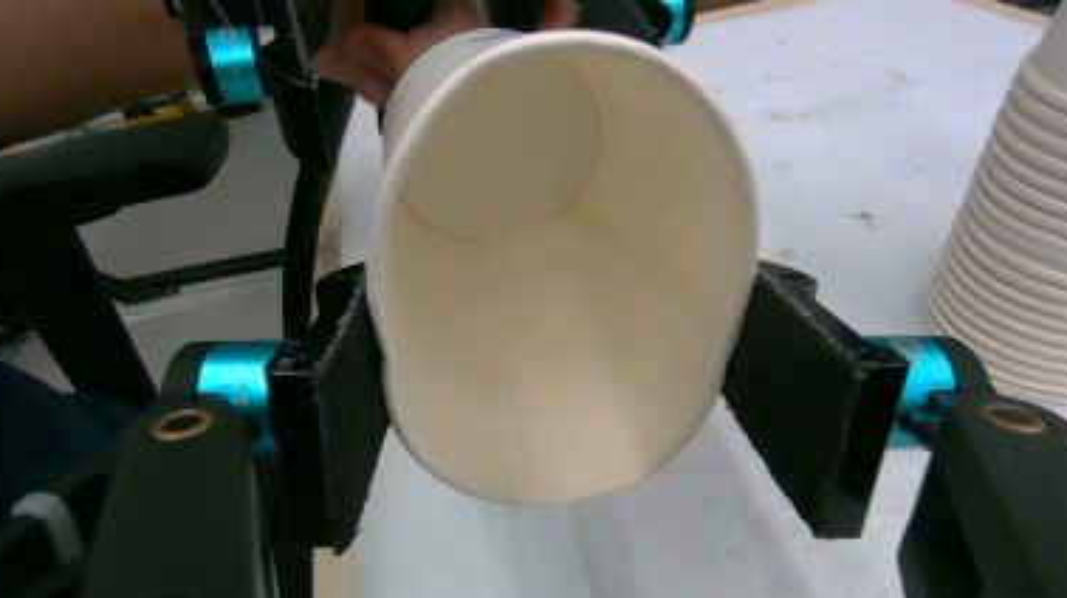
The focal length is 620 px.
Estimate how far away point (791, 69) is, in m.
0.43
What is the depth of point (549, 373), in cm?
12.5
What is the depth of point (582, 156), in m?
0.14
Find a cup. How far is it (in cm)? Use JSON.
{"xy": [549, 351], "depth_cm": 13.0}
